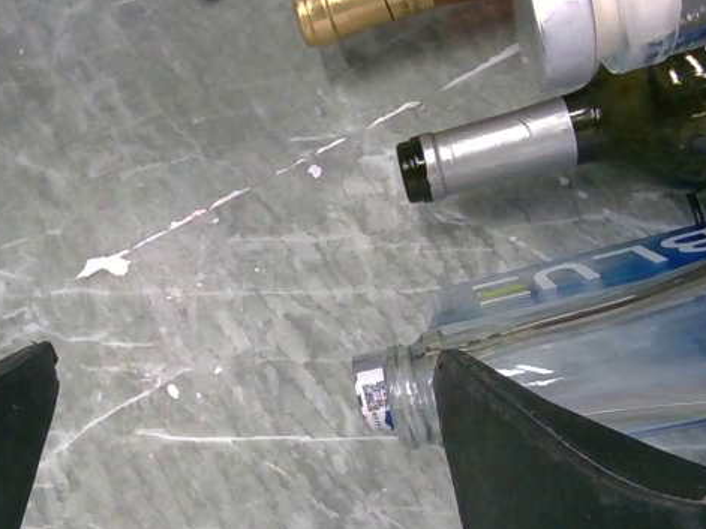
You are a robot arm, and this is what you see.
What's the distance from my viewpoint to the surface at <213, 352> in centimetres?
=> 34.7
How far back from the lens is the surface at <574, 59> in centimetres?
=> 16.4
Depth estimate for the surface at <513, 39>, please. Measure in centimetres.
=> 33.7
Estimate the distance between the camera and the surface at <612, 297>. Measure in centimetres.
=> 18.4
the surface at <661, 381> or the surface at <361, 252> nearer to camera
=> surface at <661, 381>
